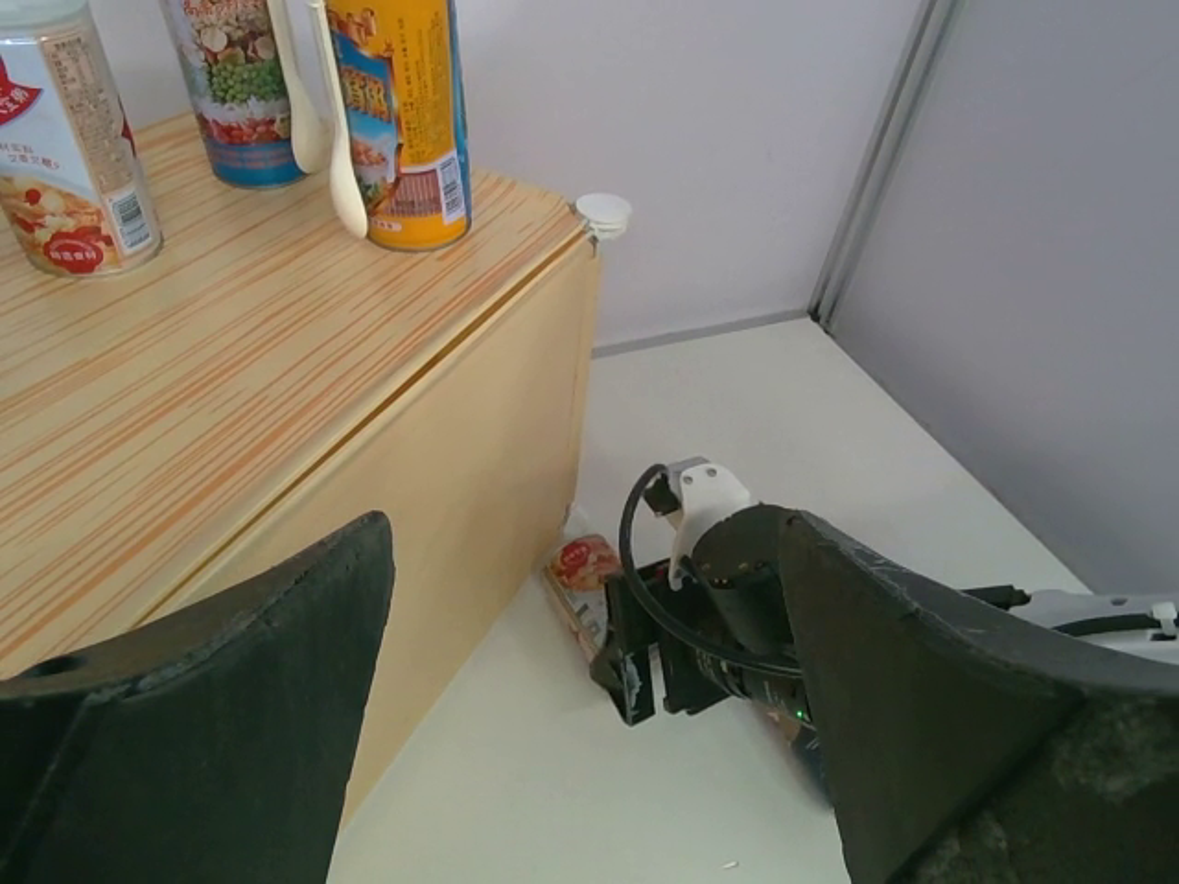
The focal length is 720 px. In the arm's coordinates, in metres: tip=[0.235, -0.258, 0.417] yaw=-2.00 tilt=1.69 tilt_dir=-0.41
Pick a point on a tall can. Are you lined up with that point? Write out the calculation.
Tall can: pixel (398, 63)
Where the gripper would land if it went straight down: (547, 736)
Gap right in the picture ≈ -0.090 m
Gap up in the picture ≈ 0.272 m
Picture right, in the arm's axes = (cos(yaw), sin(yaw)) = (cos(-2.00), sin(-2.00)) = (-0.416, -0.909)
Picture up, in the arm's axes = (-sin(yaw), cos(yaw)) = (0.909, -0.416)
Move = gap right × picture right + gap up × picture up = -0.090 × (-0.416, -0.909) + 0.272 × (0.909, -0.416) = (0.285, -0.031) m
New position = tip + move = (0.235, -0.258) + (0.285, -0.031) = (0.520, -0.289) m
Distance to move = √(0.285² + (-0.031)²) = 0.287 m
Lined up (within 0.02 m)? 0.287 ≥ 0.02, so no
